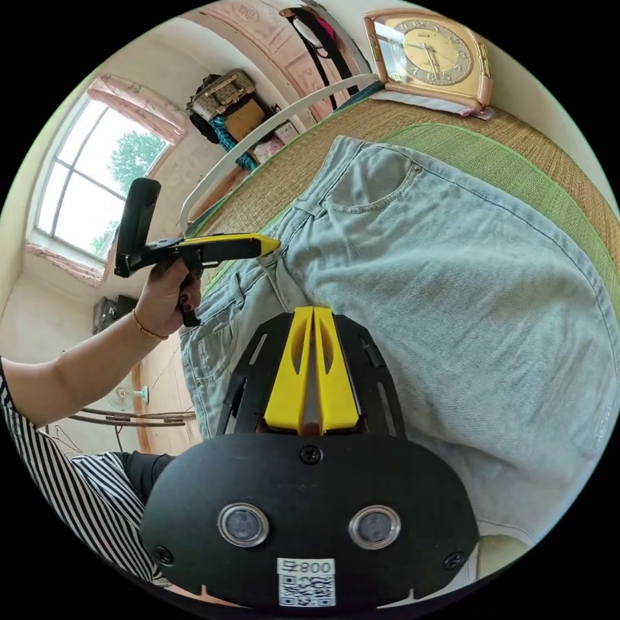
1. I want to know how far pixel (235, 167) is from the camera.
Roughly 1.373 meters.
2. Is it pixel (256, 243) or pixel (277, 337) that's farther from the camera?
The more distant is pixel (256, 243).
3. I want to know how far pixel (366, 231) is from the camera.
0.141 meters.
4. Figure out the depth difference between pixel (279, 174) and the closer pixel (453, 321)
Pixel (279, 174) sits 0.163 meters further back.
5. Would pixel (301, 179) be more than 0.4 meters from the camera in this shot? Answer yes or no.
No
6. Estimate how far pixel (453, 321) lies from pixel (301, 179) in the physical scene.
Approximately 0.260 meters.
